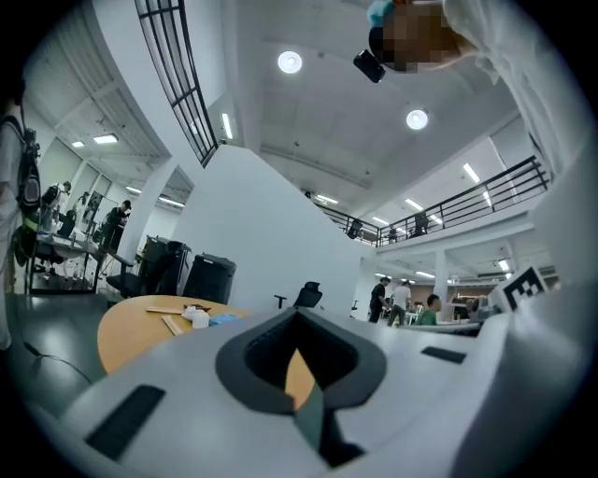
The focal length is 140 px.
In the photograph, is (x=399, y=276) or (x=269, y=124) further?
(x=399, y=276)

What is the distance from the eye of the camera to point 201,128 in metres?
2.251

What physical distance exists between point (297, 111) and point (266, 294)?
5532 millimetres

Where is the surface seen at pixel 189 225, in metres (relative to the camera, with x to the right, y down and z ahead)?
(-2.051, -0.243, 2.235)

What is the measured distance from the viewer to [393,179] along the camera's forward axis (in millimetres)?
4810

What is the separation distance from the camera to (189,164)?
2.045 meters

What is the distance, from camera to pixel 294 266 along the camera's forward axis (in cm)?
257.3

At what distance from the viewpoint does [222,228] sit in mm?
2390

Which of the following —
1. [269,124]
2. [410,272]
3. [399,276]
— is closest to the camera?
[269,124]

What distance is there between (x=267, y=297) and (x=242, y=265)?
71.1cm

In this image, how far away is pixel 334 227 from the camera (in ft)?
9.739

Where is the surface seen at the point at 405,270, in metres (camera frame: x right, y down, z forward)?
(4.575, 1.370, 5.119)

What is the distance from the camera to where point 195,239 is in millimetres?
2215

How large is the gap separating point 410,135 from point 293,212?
4802 millimetres

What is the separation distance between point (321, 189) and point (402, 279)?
7191 millimetres

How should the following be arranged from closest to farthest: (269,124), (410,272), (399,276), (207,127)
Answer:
(207,127)
(269,124)
(410,272)
(399,276)

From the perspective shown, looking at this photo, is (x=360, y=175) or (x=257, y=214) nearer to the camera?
(x=257, y=214)

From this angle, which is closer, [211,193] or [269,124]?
[211,193]

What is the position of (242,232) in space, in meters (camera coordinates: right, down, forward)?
(-1.035, -0.101, 2.465)

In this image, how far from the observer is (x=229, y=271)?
1.725 m

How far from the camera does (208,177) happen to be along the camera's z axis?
251.7cm

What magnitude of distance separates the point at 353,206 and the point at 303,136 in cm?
459.9

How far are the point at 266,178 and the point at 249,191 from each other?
0.478 metres
